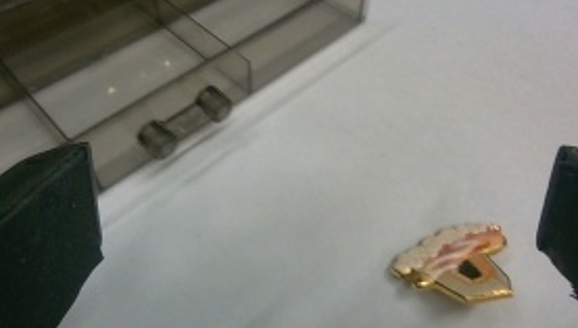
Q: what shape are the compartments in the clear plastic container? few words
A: roughly rectangular
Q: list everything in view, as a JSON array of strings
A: ["translucent grey plastic container", "small gold-edged ornament", "white surface", "two dark gripper fingers"]
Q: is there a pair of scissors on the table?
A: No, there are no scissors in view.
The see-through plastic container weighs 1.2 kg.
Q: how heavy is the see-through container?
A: It weighs 1.2 kg.
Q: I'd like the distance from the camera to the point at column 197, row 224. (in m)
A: 0.155
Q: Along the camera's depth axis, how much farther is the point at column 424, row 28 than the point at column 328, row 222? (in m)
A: 0.068
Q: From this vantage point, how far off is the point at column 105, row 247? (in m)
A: 0.149
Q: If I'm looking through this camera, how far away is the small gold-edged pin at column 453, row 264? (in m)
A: 0.140
